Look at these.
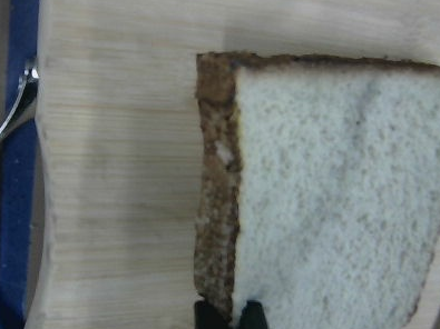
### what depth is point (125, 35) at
Point (125, 35) appears at a camera distance of 14.8 cm.

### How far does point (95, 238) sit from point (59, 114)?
Straight-line distance, point (59, 114) to point (95, 238): 4.2 cm.

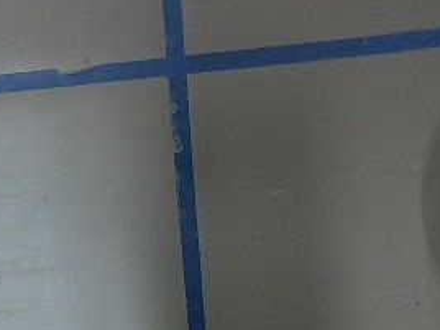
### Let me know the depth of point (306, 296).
Point (306, 296) lies at roughly 44.5 cm from the camera.

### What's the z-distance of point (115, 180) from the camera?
The camera's distance to point (115, 180) comes out to 42.5 cm.

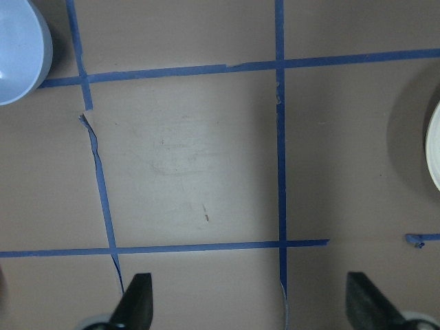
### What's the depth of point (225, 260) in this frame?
Point (225, 260) has a depth from the camera of 45.8 cm.

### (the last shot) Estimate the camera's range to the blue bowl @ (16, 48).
The distance from the camera to the blue bowl @ (16, 48) is 38.7 cm.

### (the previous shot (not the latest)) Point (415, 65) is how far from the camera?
In camera coordinates, point (415, 65) has a depth of 44.0 cm.

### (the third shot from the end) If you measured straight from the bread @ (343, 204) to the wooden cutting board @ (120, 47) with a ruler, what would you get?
Measured in 3D, the distance from the bread @ (343, 204) to the wooden cutting board @ (120, 47) is 8.1 cm.

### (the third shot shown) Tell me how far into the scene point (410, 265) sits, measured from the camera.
The distance between the lens and point (410, 265) is 44.6 cm.

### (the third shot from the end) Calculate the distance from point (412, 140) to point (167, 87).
The vector from point (412, 140) to point (167, 87) has a length of 7.8 cm.

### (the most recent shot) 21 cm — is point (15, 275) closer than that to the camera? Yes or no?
No

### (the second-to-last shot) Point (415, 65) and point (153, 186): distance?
The 3D distance between point (415, 65) and point (153, 186) comes to 15.6 cm.

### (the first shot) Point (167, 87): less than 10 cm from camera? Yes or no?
No

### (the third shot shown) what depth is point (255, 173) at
The distance between the lens and point (255, 173) is 42.1 cm.

